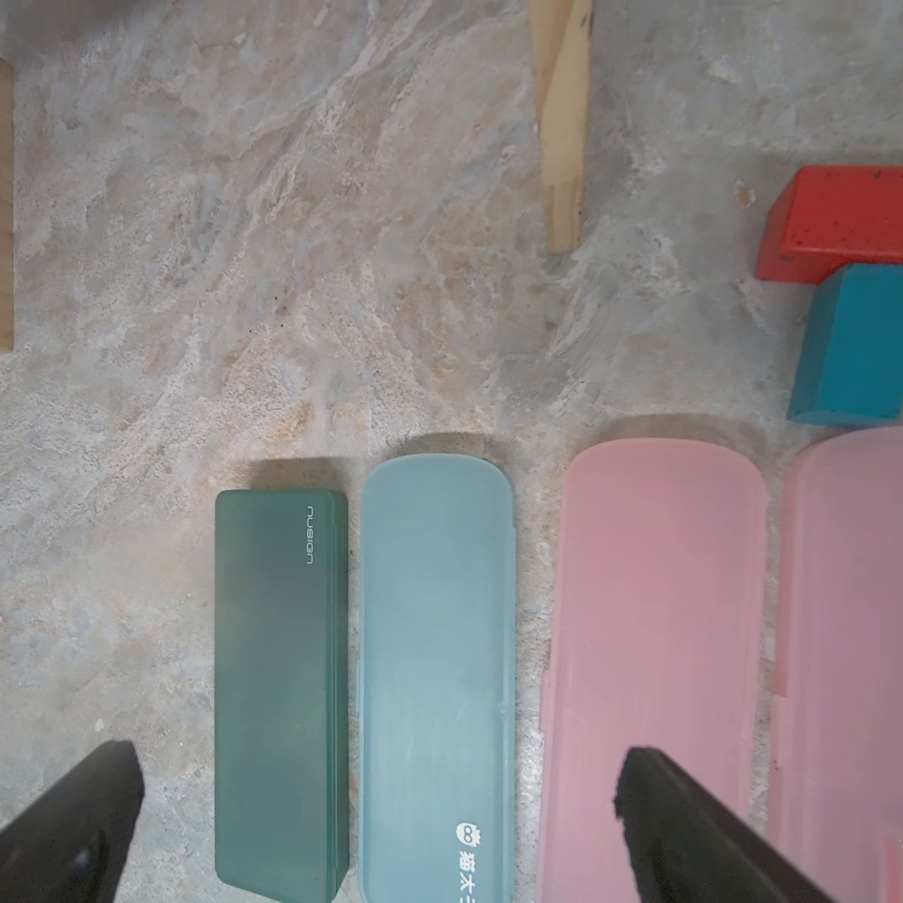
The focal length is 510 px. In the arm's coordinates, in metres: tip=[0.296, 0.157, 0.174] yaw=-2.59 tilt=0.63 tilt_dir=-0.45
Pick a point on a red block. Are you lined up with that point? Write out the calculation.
Red block: pixel (852, 214)
Where the gripper would land if it went straight down: (502, 609)
Offset right in the image ≈ 0.125 m
Offset up in the image ≈ 0.142 m
Image right, in the arm's axes = (cos(yaw), sin(yaw)) = (cos(-2.59), sin(-2.59)) = (-0.852, -0.524)
Image up, in the arm's axes = (-sin(yaw), cos(yaw)) = (0.524, -0.852)
Move = offset right × image right + offset up × image up = 0.125 × (-0.852, -0.524) + 0.142 × (0.524, -0.852) = (-0.032, -0.186) m
Target = tip + move = (0.296, 0.157) + (-0.032, -0.186) = (0.264, -0.029) m
Distance to move = √((-0.032)² + (-0.186)²) = 0.189 m
Lined up (within 0.02 m)? 0.189 ≥ 0.02, so no
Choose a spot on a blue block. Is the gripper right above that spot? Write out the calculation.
Blue block: pixel (867, 311)
Where the gripper would land if it went straight down: (502, 609)
Offset right in the image ≈ 0.129 m
Offset up in the image ≈ 0.111 m
Image right, in the arm's axes = (cos(yaw), sin(yaw)) = (cos(-2.59), sin(-2.59)) = (-0.852, -0.524)
Image up, in the arm's axes = (-sin(yaw), cos(yaw)) = (0.524, -0.852)
Move = offset right × image right + offset up × image up = 0.129 × (-0.852, -0.524) + 0.111 × (0.524, -0.852) = (-0.052, -0.162) m
Target = tip + move = (0.296, 0.157) + (-0.052, -0.162) = (0.244, -0.005) m
Distance to move = √((-0.052)² + (-0.162)²) = 0.170 m
Lined up (within 0.02 m)? 0.170 ≥ 0.02, so no
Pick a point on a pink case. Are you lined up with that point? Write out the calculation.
Pink case: pixel (651, 679)
Where the gripper would land if it went straight down: (502, 609)
Offset right in the image ≈ 0.063 m
Offset up in the image ≈ -0.024 m
Image right, in the arm's axes = (cos(yaw), sin(yaw)) = (cos(-2.59), sin(-2.59)) = (-0.852, -0.524)
Image up, in the arm's axes = (-sin(yaw), cos(yaw)) = (0.524, -0.852)
Move = offset right × image right + offset up × image up = 0.063 × (-0.852, -0.524) + (-0.024) × (0.524, -0.852) = (-0.066, -0.013) m
Target = tip + move = (0.296, 0.157) + (-0.066, -0.013) = (0.230, 0.144) m
Distance to move = √((-0.066)² + (-0.013)²) = 0.067 m
Lined up (within 0.02 m)? 0.067 ≥ 0.02, so no
